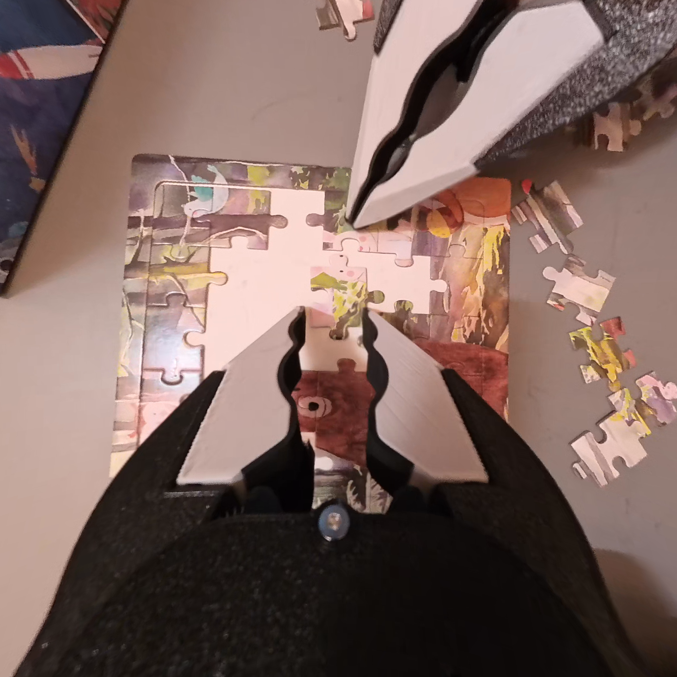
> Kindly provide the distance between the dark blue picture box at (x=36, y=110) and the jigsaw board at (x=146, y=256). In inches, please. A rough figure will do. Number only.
3
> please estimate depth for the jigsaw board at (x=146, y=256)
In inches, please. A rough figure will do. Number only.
6
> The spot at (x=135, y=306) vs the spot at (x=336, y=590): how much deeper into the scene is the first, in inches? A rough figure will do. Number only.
4
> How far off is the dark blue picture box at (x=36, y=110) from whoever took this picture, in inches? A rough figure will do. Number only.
6
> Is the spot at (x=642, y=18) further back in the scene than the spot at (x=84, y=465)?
No.
